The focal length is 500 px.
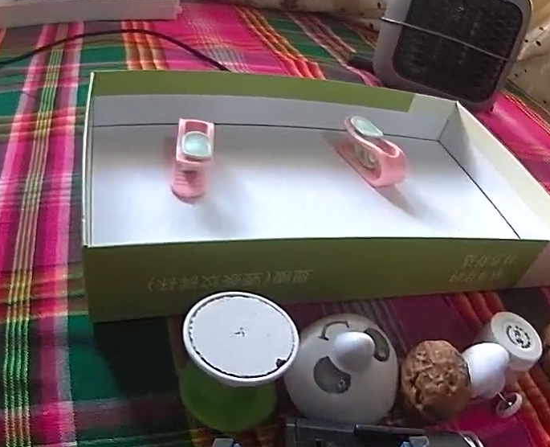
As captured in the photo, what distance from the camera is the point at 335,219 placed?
24.4cm

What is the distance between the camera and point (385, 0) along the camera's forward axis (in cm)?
55.6

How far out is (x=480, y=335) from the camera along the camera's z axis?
18.9 centimetres

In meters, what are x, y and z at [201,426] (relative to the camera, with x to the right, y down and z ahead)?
(-0.024, 0.063, 0.147)

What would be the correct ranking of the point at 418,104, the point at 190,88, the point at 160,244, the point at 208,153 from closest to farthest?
the point at 160,244 < the point at 208,153 < the point at 190,88 < the point at 418,104

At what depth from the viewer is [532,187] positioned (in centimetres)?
26.4

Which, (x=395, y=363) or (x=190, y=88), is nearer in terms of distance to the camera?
(x=395, y=363)

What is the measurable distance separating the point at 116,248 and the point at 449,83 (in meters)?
0.340

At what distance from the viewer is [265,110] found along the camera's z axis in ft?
0.970

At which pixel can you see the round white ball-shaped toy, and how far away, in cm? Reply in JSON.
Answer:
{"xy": [340, 379], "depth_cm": 15.0}

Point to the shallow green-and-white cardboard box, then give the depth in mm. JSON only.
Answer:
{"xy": [320, 270], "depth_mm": 182}

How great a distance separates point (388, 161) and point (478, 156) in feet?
0.278

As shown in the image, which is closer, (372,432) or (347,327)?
(372,432)

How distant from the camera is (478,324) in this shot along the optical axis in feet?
0.691

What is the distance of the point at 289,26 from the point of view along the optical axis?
0.518 metres

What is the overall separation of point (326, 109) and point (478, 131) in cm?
10.2

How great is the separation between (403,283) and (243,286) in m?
0.071

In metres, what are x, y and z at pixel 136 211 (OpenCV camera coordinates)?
(-0.062, -0.007, 0.217)

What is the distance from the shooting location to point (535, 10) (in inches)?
22.67
